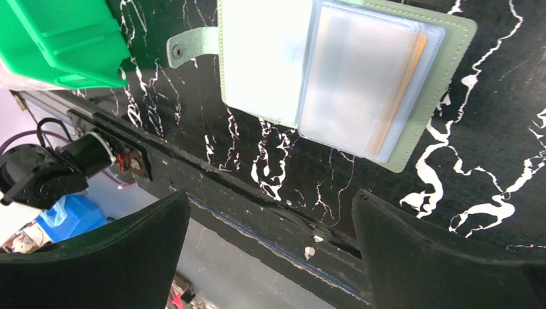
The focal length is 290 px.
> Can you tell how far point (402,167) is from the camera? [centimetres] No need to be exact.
20 centimetres.
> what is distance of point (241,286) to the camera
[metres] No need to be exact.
0.52 metres.
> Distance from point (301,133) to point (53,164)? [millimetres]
361 millimetres.
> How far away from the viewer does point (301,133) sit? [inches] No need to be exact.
9 inches.
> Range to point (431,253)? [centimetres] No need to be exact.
7 centimetres.
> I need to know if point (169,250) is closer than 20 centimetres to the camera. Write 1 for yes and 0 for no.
1
